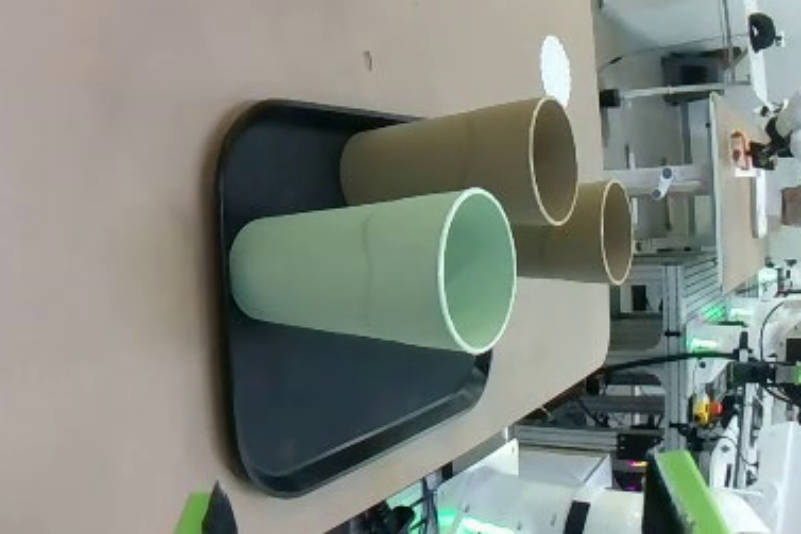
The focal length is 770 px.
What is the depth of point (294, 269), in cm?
42.8
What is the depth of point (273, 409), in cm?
48.7
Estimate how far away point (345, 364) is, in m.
0.556
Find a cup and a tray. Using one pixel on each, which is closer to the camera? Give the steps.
Cup: pixel (413, 271), depth ≈ 37.6 cm
Tray: pixel (324, 401), depth ≈ 53.2 cm
Compare the depths: 37.6 < 53.2
Answer: cup
